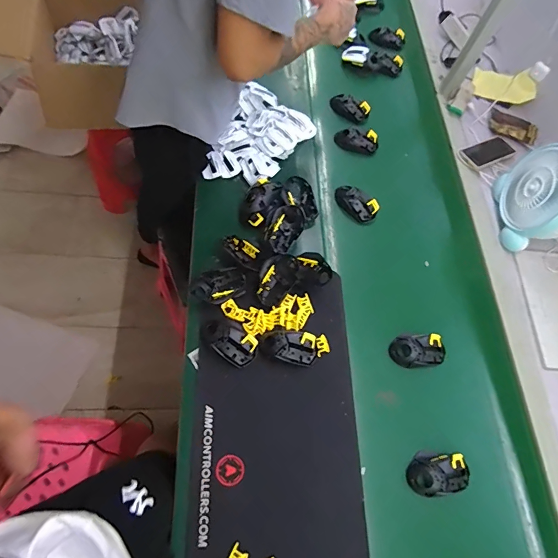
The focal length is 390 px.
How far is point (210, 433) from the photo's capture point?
718 mm

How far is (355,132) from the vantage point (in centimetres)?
106.3

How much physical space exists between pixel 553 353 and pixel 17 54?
67.43 inches

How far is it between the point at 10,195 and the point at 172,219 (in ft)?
3.881

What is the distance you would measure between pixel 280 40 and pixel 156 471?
784mm

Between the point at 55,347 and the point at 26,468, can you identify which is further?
the point at 55,347

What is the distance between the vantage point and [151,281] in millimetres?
1628

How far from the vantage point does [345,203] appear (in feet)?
3.160

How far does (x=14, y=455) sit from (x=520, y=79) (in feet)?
5.044

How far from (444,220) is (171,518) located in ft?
3.137

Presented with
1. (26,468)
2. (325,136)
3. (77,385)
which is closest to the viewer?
(26,468)

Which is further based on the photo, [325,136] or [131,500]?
[325,136]

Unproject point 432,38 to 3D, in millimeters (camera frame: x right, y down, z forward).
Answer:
(535, -836, 1350)

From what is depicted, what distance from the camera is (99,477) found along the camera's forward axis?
644mm

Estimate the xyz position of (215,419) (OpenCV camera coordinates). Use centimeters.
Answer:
(-11.9, 26.4, 72.9)

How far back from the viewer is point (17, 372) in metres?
1.411

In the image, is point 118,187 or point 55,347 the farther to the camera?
point 118,187

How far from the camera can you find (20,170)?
1.834 m

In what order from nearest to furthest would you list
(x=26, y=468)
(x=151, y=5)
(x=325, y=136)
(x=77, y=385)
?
(x=26, y=468) < (x=151, y=5) < (x=325, y=136) < (x=77, y=385)

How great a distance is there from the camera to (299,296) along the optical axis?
0.844 m

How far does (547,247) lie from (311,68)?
0.846 metres

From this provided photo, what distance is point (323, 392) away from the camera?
76.3 centimetres

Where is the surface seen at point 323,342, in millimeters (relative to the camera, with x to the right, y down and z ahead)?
(93, 130, 802)
